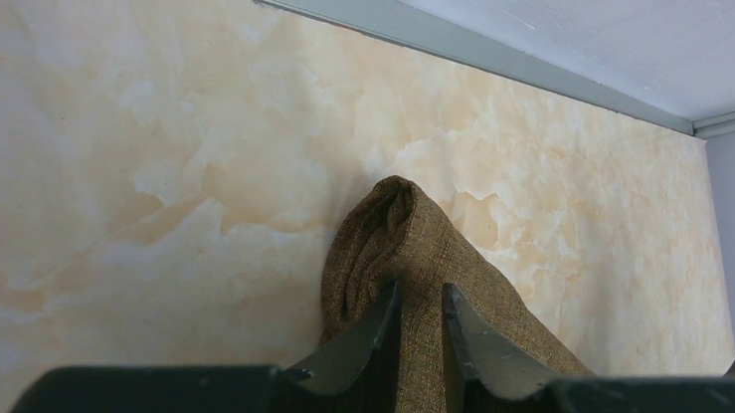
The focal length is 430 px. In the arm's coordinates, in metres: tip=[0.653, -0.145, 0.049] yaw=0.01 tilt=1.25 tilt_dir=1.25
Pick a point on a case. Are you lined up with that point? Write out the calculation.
Case: at (402, 221)
Going straight down, the gripper lands at: (420, 294)
Error right in the picture ~ -0.010 m
Error up in the picture ~ 0.024 m
Picture right, in the arm's axes = (cos(yaw), sin(yaw)) = (cos(0.01), sin(0.01)) = (1.000, 0.010)
Picture up, in the arm's axes = (-sin(yaw), cos(yaw)) = (-0.010, 1.000)
Move = error right * picture right + error up * picture up = -0.010 * (1.000, 0.010) + 0.024 * (-0.010, 1.000) = (-0.010, 0.024) m
Target = tip + move = (0.653, -0.145) + (-0.010, 0.024) = (0.643, -0.121) m
Length of the move = sqrt((-0.010)**2 + 0.024**2) = 0.026 m
Lined up (within 0.02 m)? 0.026 >= 0.02, so no
